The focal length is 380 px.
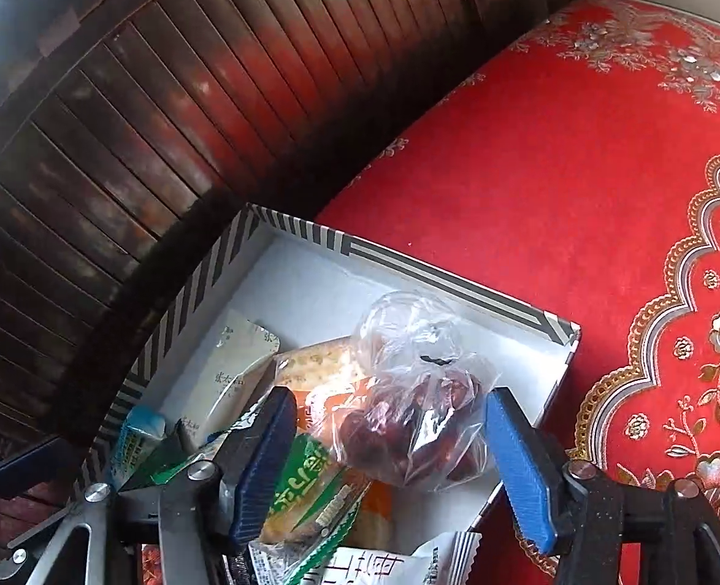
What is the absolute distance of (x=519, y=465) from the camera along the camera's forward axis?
0.078m

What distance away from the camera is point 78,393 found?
268mm

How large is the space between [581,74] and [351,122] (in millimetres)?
218

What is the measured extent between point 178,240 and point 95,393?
16.7 centimetres

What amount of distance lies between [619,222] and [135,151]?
320 mm

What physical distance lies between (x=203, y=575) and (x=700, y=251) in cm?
23.4

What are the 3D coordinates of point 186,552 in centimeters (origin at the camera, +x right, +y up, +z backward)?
(-3.0, -4.3, -4.7)

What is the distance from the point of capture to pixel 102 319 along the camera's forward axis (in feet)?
0.869

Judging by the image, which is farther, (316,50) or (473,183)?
(316,50)

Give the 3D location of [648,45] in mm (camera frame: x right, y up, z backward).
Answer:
(276, 246, -226)

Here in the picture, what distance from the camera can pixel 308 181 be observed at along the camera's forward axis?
0.341 metres

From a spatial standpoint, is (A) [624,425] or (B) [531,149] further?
(B) [531,149]

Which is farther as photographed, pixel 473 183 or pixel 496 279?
pixel 473 183

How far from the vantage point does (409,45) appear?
0.333 m

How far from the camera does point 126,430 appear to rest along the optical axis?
0.713ft

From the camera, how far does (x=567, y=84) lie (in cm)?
23.7

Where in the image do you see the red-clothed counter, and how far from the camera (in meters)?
(597,183), 0.185 meters

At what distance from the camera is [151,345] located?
24.5 centimetres
